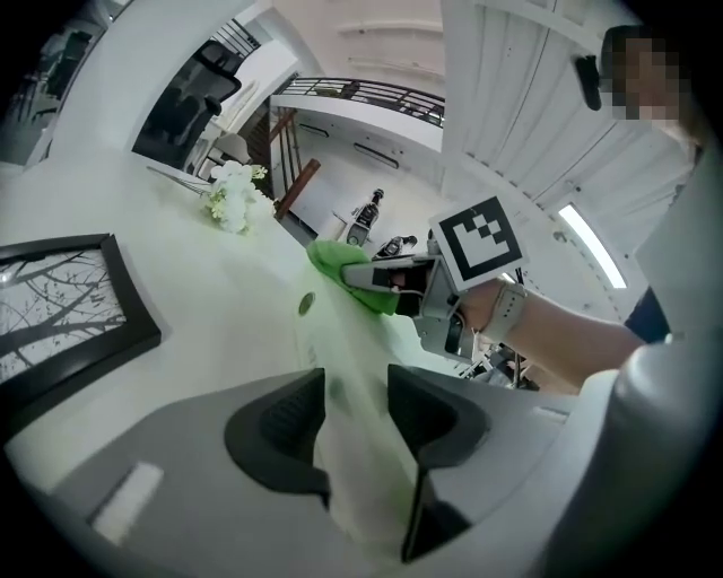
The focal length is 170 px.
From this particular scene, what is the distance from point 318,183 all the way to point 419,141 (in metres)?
2.687

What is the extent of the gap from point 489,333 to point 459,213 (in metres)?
0.117

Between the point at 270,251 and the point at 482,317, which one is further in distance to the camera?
the point at 270,251

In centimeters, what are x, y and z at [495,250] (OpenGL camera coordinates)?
(10.0, 2.6, -10.2)

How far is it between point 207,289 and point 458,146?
2888 millimetres

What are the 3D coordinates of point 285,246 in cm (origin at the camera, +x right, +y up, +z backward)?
(-17.3, 9.4, -38.9)

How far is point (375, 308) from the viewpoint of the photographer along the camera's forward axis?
0.706 feet

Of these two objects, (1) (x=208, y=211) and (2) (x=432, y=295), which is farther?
(1) (x=208, y=211)

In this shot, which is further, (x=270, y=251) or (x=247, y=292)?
(x=270, y=251)

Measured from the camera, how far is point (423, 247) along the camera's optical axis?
3284mm

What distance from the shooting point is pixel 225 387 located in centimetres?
8.3

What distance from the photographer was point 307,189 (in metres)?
3.953

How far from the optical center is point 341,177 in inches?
144.43

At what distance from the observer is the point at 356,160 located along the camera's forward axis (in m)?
3.540

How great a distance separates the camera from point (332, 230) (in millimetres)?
3453

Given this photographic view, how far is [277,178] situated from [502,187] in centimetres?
409.5

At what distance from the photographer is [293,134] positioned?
2.942m

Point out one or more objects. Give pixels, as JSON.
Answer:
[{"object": "pale green mat", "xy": [340, 378]}]
